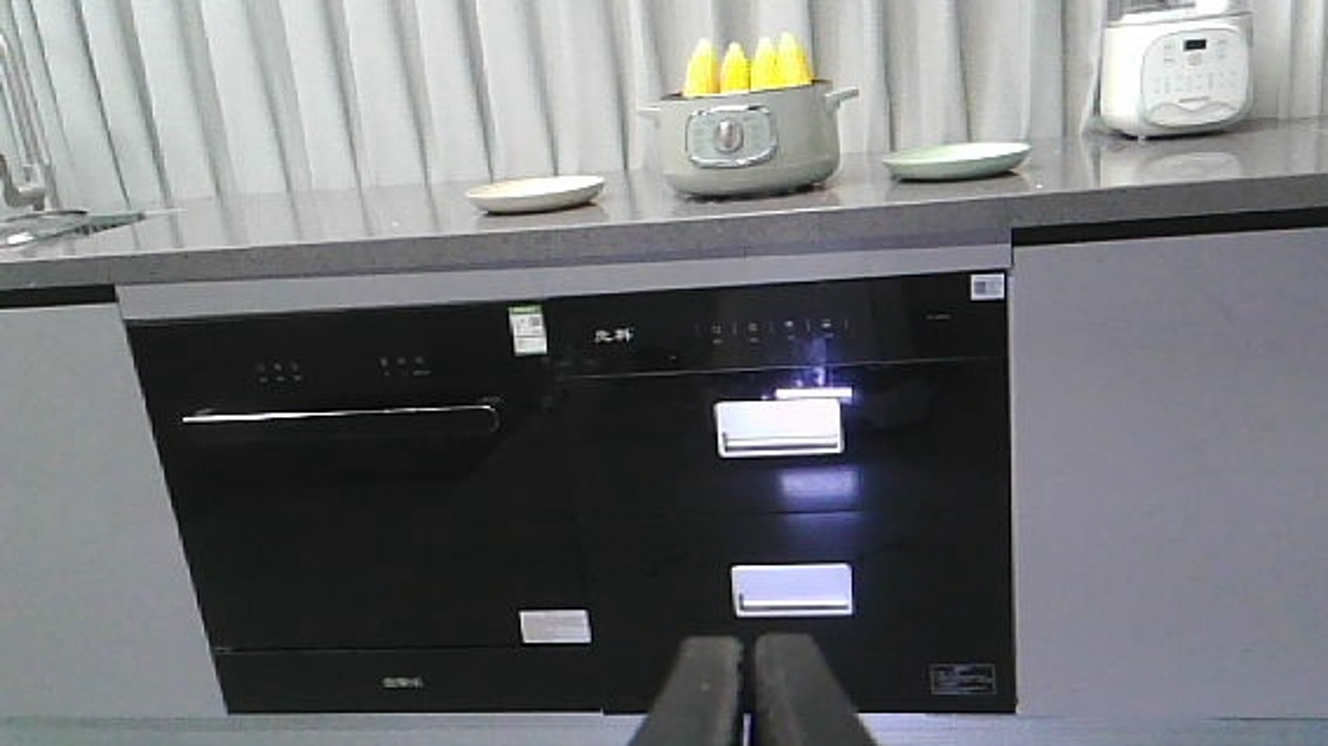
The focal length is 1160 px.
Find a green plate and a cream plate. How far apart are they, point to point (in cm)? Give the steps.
Green plate: at (960, 158), depth ≈ 149.0 cm
Cream plate: at (536, 193), depth ≈ 156.6 cm
Gap in the image plane ≈ 55.6 cm
Depth gap = 156.6 − 149.0 = 7.6 cm
Distance = √(gap in the image plane² + depth gap²) = √(55.6² + 7.6²) = 56.1 cm
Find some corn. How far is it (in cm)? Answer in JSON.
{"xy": [740, 69], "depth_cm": 163.6}
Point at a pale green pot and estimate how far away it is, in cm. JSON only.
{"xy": [747, 144], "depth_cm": 147.0}
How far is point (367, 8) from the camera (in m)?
2.014
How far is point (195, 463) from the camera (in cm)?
162.8
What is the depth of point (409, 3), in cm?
201.5
